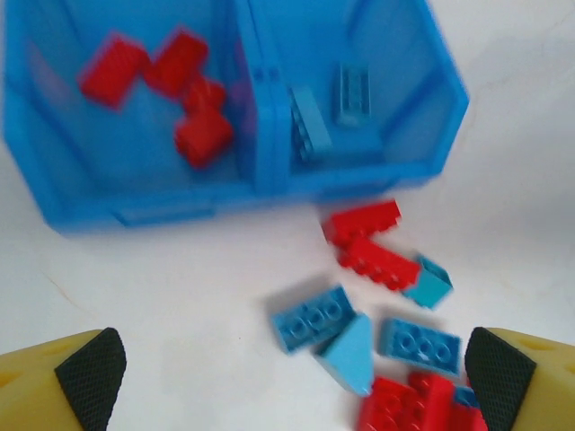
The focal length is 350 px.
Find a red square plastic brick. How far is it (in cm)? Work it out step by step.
Pixel: (106, 81)
Opposite edges: (94, 100), (132, 42)
Apparent size = sqrt((132 - 94)**2 + (100 - 42)**2) = 69 px
Actual size ~ 6.4 cm
Distance = focal length * actual size / apparent size = 350 * 6.4 / 69 = 32.5 cm
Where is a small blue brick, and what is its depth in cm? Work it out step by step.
Pixel: (424, 347)
Opposite edges: (415, 366), (427, 328)
Apparent size = sqrt((427 - 415)**2 + (366 - 328)**2) = 40 px
Actual size ~ 3.3 cm
Distance = focal length * actual size / apparent size = 350 * 3.3 / 40 = 28.9 cm
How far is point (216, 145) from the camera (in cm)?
30.4
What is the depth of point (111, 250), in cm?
28.3
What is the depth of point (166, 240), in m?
0.294
